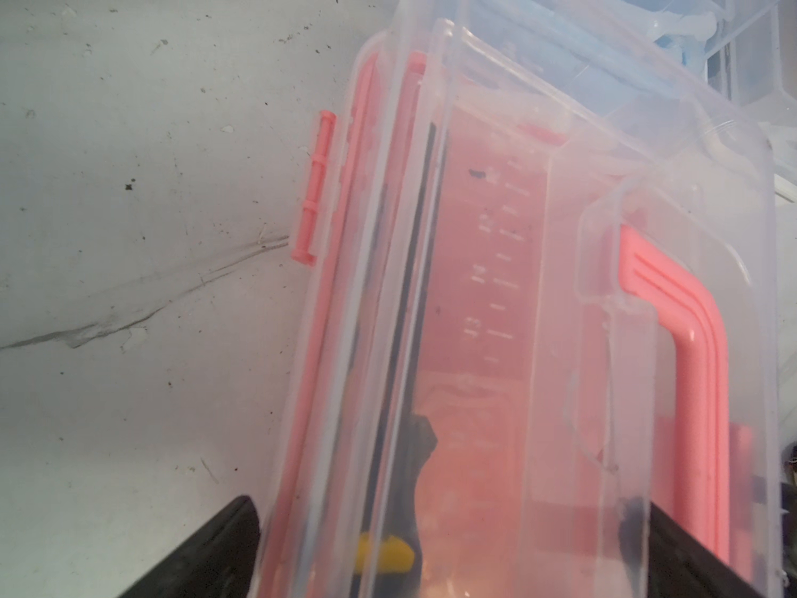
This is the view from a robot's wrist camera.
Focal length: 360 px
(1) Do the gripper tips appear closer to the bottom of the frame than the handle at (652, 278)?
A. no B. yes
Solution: B. yes
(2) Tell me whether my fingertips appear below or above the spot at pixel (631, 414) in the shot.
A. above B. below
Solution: B. below
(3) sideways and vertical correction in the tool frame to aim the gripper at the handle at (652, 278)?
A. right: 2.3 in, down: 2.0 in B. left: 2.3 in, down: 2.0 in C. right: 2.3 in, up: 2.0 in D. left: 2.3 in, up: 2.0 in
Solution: C. right: 2.3 in, up: 2.0 in
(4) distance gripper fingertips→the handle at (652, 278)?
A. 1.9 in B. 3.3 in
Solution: B. 3.3 in
